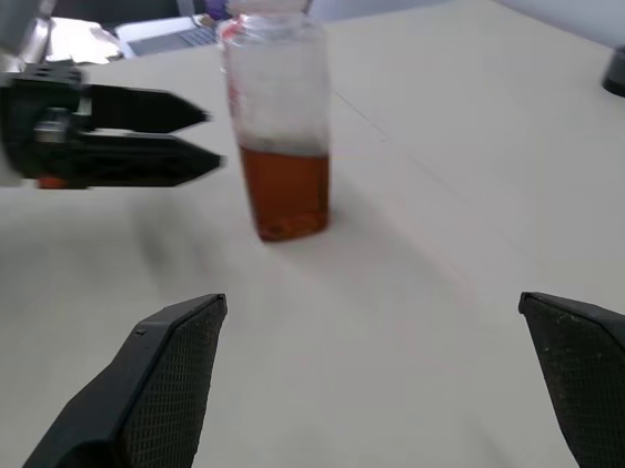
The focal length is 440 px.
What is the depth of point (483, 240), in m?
0.317
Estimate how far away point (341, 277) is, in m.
0.292
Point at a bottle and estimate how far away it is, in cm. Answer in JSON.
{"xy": [274, 56], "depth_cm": 22.5}
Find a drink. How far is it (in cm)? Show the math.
Location: (286, 185)
Edge pixels: (249, 194), (329, 194)
Apparent size = 329 - 249 = 80 px
True size: about 5.3 cm
Distance = focal length * true size / apparent size = 440 * 5.3 / 80 = 29.1 cm
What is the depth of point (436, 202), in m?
0.349
